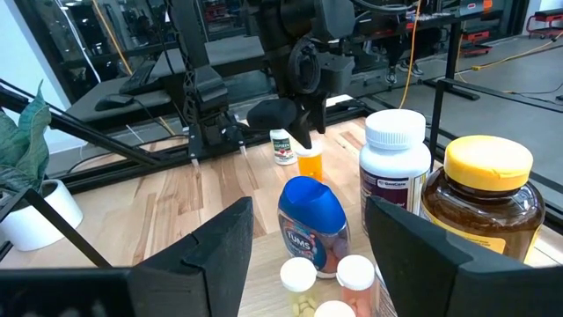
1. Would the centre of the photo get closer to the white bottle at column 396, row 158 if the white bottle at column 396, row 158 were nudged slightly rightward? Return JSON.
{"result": "no"}
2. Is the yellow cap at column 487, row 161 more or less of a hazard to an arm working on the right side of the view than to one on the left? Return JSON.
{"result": "more"}
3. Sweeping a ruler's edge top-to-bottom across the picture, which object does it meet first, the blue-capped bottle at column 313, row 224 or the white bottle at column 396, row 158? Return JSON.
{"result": "the white bottle"}
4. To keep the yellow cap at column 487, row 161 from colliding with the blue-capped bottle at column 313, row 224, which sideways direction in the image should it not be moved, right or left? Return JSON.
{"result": "left"}
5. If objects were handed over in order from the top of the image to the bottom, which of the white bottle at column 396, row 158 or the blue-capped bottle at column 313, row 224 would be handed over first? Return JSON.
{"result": "the white bottle"}
